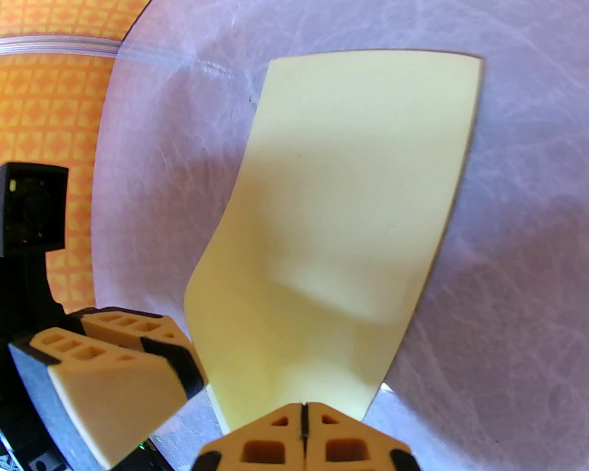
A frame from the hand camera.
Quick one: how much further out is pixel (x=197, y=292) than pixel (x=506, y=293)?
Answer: 4.4 in.
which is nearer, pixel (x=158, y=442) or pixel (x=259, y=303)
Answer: Pixel (x=259, y=303).
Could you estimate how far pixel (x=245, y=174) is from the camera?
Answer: 5.7 in.
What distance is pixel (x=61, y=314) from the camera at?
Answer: 4.8 in.
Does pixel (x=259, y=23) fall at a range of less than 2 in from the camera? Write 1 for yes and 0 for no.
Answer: 0
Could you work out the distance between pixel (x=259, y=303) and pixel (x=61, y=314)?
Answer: 4.3 in.
